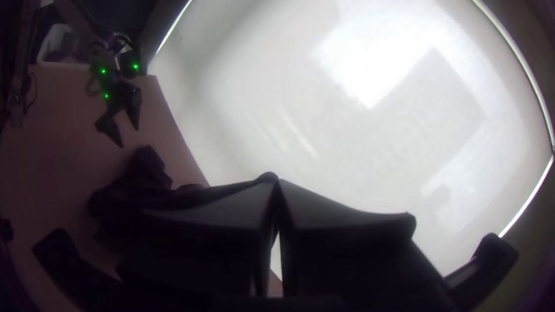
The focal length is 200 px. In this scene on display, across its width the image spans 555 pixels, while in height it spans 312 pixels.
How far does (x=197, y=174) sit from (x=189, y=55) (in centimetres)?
60.2

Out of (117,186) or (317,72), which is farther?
(317,72)

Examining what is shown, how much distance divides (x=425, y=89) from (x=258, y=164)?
61.8 cm

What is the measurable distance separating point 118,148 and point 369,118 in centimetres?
77.3

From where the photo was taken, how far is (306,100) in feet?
2.06

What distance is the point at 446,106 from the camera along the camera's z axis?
429 millimetres

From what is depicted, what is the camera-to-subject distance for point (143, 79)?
2.464 ft

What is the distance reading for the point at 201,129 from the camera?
0.84 metres

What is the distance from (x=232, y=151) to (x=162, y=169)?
0.29 m

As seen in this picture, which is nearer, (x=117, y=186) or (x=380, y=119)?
(x=117, y=186)

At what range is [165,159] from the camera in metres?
0.60

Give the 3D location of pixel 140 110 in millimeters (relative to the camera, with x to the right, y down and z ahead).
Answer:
(-535, -85, 637)

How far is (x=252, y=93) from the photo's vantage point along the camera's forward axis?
71.4 centimetres

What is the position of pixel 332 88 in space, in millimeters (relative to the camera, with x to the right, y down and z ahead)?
(169, -137, 588)

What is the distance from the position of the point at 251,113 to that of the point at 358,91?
37.7 cm

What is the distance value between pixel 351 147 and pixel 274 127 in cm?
26.4

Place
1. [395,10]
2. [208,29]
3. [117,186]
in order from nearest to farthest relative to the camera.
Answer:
[117,186], [395,10], [208,29]

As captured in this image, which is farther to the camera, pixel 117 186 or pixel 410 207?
pixel 410 207

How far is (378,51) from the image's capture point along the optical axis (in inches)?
20.36

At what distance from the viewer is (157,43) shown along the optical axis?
105.0cm

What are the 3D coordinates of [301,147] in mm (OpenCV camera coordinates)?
(75, 47, 638)

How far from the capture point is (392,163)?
0.51m

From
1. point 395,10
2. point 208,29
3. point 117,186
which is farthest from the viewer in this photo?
point 208,29
